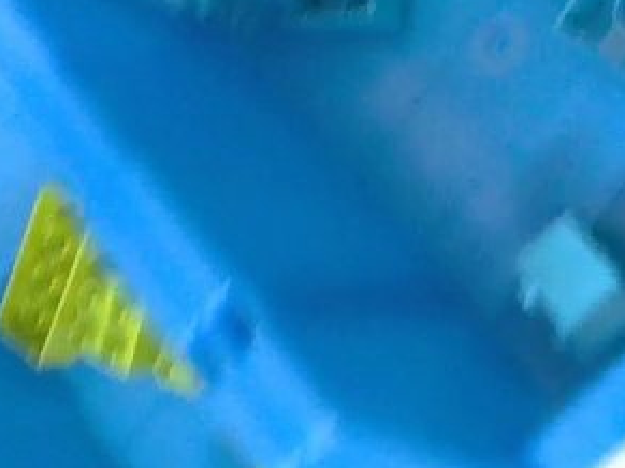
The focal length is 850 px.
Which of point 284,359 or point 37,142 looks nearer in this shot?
point 284,359

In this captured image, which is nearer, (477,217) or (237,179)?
(237,179)

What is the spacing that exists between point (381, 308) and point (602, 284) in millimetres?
55

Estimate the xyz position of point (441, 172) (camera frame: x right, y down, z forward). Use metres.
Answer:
(0.040, -0.019, 0.267)

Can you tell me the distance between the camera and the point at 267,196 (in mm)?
221

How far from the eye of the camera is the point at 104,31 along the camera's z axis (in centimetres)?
23.8

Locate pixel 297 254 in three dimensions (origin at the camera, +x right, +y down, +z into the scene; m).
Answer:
(-0.004, 0.005, 0.205)

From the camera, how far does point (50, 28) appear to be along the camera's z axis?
8.58 inches

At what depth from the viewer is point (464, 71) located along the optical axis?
0.872 ft

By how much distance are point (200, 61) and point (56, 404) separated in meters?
0.157

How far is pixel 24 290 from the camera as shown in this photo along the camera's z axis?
1.100ft

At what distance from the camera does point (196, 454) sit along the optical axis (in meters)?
0.312

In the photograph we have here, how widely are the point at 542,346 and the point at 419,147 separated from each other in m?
0.075

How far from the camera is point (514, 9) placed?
25.9 centimetres

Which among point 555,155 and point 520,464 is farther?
point 555,155

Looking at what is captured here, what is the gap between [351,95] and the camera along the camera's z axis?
0.938ft

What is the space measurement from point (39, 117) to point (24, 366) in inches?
6.66

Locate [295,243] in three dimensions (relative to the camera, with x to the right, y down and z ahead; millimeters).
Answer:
(-4, 3, 209)

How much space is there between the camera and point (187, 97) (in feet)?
0.785

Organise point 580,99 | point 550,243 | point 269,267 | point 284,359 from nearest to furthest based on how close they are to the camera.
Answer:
point 284,359
point 269,267
point 550,243
point 580,99

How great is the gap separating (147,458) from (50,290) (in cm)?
7.6

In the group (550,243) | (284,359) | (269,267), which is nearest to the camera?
(284,359)

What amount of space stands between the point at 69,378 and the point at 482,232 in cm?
18.7
